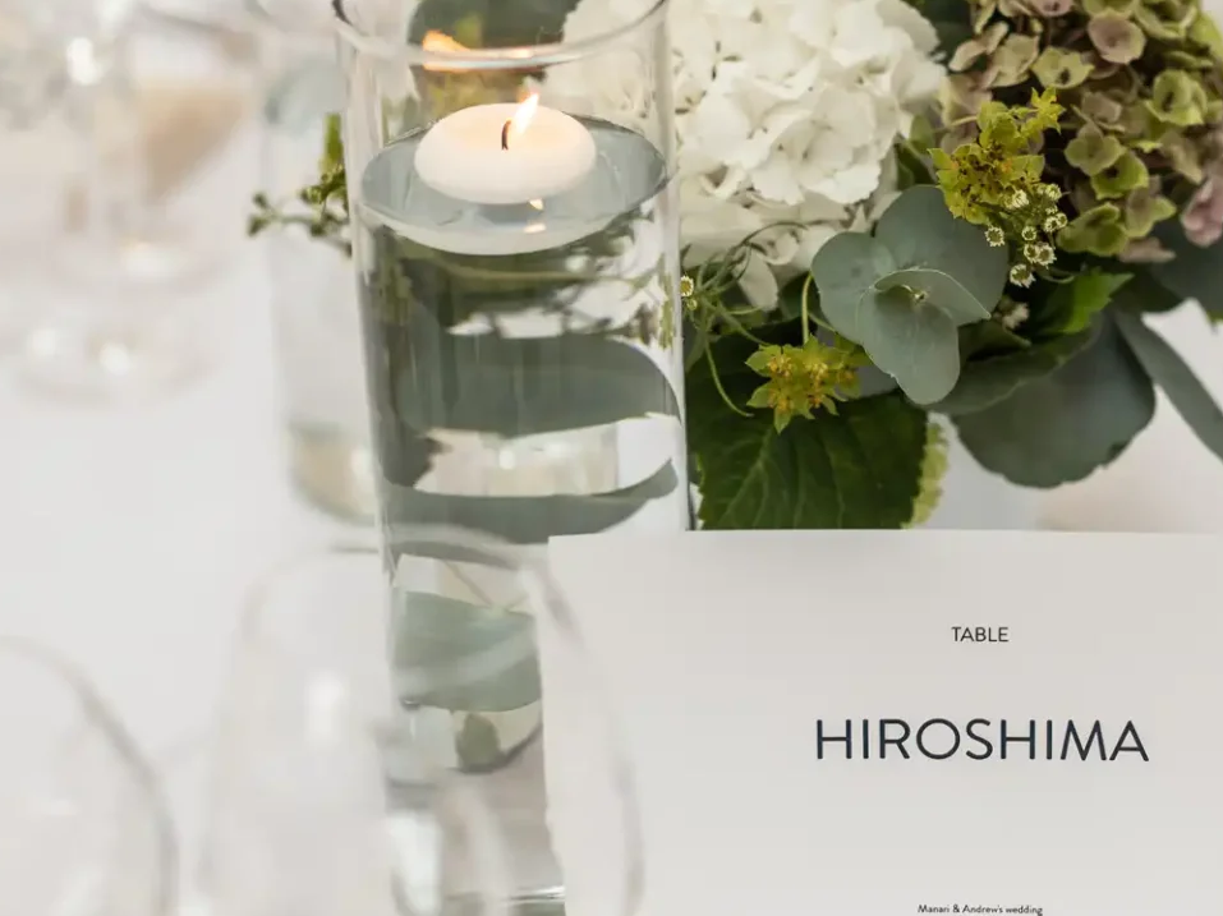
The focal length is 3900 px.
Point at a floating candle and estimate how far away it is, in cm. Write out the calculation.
Position in the image: (504, 153)
Edge pixels: (413, 159), (597, 148)
Size in the image = √((597 - 413)² + (159 - 148)²) = 184 px
Actual size ≈ 4.6 cm
Depth = focal length · actual size / size in the image = 3900 · 4.6 / 184 = 97.5 cm
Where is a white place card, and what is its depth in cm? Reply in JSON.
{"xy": [959, 783], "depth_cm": 100.0}
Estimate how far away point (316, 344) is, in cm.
120.3
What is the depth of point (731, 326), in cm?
105.1
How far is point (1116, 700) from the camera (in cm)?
99.5
